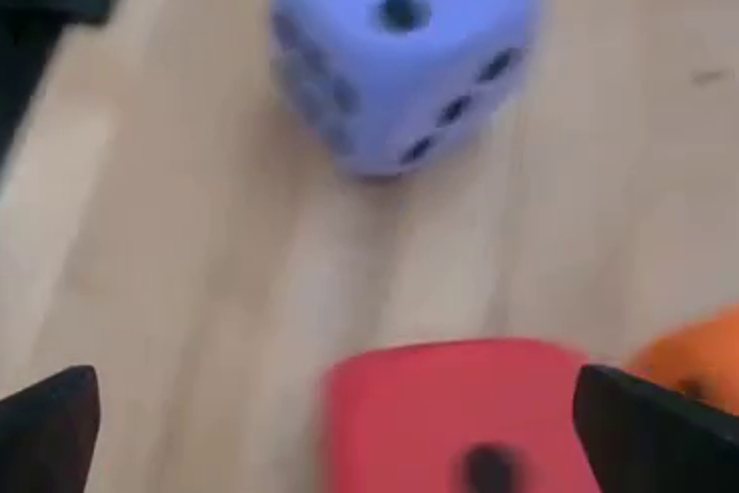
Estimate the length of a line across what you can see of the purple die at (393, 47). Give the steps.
Actual span ≈ 9.2 cm
Endpoints: (278, 47), (528, 47)
Span in the image = 528 - 278 = 250 px
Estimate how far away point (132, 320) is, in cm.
26.1
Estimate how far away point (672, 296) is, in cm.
25.3
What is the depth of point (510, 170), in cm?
27.5
